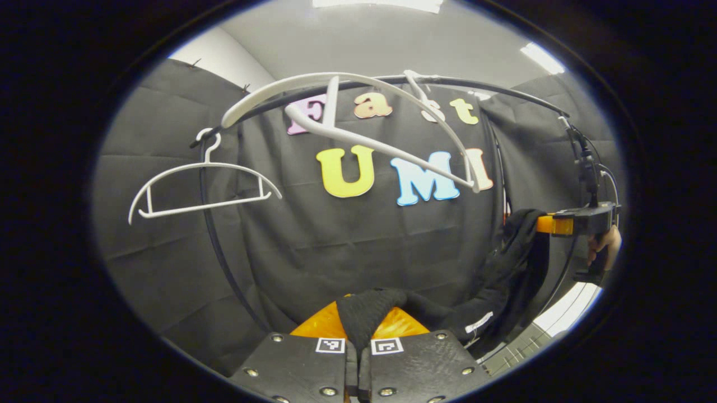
**camera distance: point (311,299) less than point (236,297)? Answer yes or no.**
no

**distance from camera to point (479,211)? Measure in millimeters.**
That's 943 millimetres.

**What's the depth of point (398,100) in this frame? Measure in millimeters.**
Somewhere near 957 millimetres.

**what depth is point (273,204) at
Measure in millimeters.**
It's 932 millimetres away.

**Next, the distance between point (398,100) and point (473,289). Measure in millimeters.**
Looks like 1510 millimetres.

**What's the distance from my viewpoint to point (473,289)? Measure in millimeters.**
Estimated at 887 millimetres.

